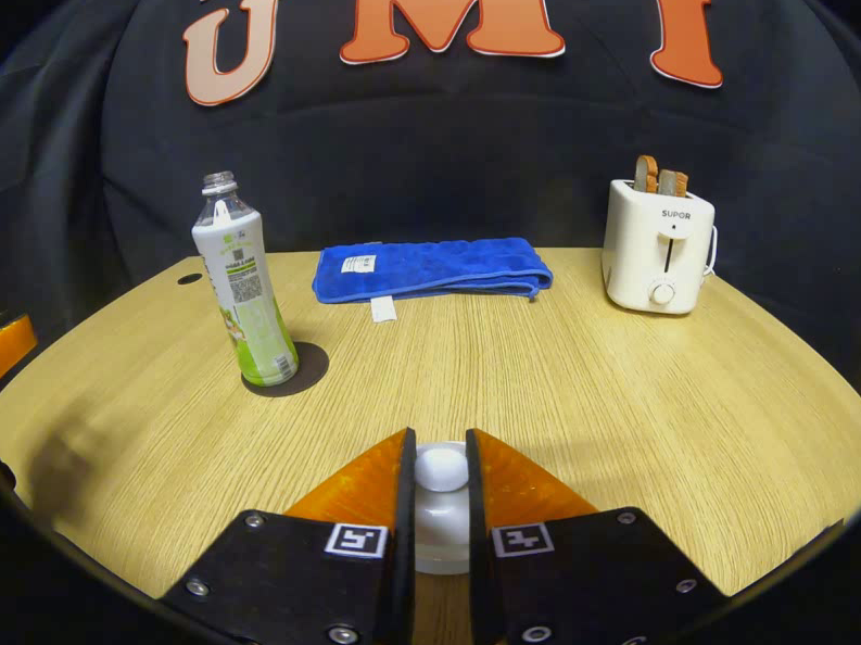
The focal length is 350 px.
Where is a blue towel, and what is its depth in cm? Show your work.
Pixel: (489, 265)
Edges: (316, 274), (545, 266)
Apparent size = sqrt((545 - 316)^2 + (274 - 266)^2) = 229 px
Actual size: about 38.0 cm
Depth = focal length * actual size / apparent size = 350 * 38.0 / 229 = 58.1 cm
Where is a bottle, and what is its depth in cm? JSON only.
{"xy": [228, 232], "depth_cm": 25.4}
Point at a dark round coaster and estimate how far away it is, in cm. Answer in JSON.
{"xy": [309, 374], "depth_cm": 34.0}
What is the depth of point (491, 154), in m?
0.584
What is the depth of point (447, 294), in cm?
52.0
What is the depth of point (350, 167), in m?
0.615
